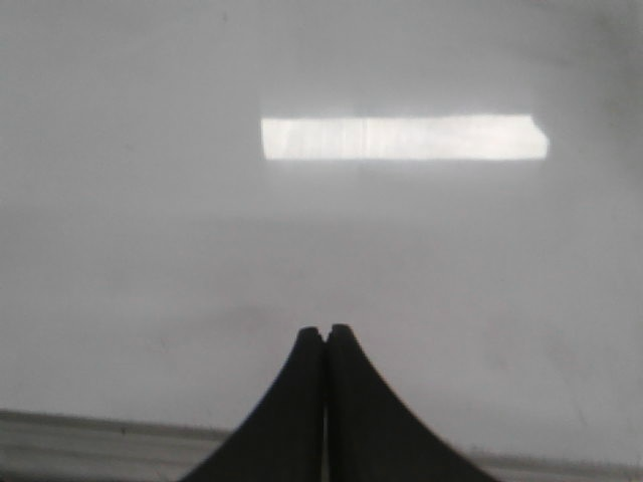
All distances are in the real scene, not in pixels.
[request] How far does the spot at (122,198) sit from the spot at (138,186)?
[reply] approximately 0.7 centimetres
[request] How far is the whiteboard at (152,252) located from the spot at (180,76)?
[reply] approximately 6.8 centimetres
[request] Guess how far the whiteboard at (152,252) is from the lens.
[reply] approximately 16.9 centimetres
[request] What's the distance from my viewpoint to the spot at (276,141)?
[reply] approximately 17.8 centimetres
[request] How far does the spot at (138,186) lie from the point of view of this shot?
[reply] approximately 17.5 centimetres
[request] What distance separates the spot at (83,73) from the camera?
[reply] approximately 19.1 centimetres
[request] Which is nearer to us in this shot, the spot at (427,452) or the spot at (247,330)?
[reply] the spot at (427,452)
